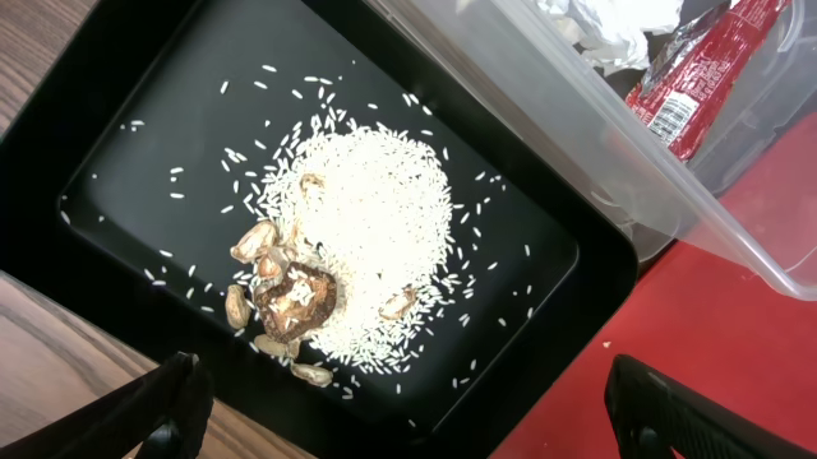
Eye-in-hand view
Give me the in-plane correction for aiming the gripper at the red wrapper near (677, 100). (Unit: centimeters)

right 14.5 cm; up 3.9 cm

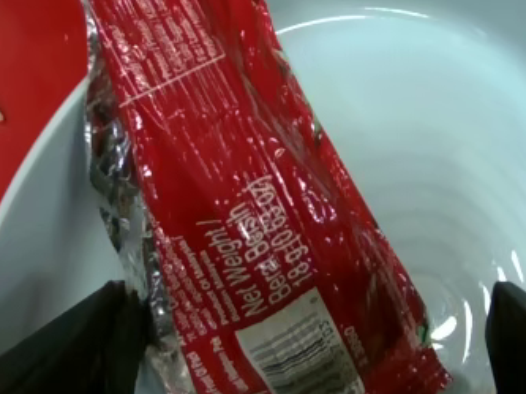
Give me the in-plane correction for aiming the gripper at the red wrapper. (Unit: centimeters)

left 0.2 cm; up 0.5 cm

